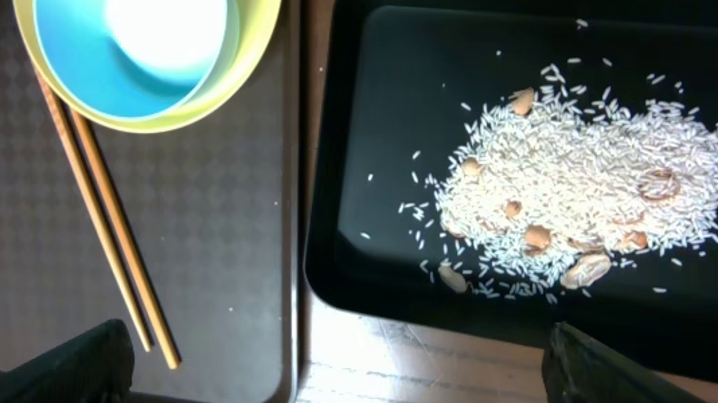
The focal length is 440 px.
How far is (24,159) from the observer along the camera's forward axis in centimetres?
30.8

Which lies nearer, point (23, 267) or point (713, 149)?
point (713, 149)

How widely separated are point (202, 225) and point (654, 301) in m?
0.284

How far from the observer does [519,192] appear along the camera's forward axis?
0.257m

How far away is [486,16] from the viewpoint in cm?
25.1

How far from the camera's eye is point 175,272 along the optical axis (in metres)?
0.303

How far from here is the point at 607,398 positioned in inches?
3.08

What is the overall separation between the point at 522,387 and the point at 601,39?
21.2 centimetres

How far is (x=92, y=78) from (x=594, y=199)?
308 millimetres

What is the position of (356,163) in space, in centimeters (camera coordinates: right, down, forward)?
(-0.2, -2.4, 27.3)

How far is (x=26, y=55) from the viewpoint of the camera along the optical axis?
0.969 ft

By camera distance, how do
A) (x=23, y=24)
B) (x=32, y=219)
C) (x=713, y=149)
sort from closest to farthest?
1. (x=713, y=149)
2. (x=23, y=24)
3. (x=32, y=219)

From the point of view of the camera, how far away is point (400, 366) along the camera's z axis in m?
0.293

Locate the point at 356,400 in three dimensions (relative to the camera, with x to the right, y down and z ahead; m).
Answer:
(-0.002, 0.138, 0.301)

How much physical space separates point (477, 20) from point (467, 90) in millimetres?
39

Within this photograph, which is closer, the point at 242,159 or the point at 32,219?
the point at 242,159

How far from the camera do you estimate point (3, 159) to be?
1.018 ft

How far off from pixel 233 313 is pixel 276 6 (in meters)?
0.203

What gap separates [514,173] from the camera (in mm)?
255

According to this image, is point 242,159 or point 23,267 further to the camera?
point 23,267

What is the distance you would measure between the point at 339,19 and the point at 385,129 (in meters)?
0.069

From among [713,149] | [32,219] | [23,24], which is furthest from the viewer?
[32,219]

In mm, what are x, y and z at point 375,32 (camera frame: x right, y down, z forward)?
(10, -100, 259)
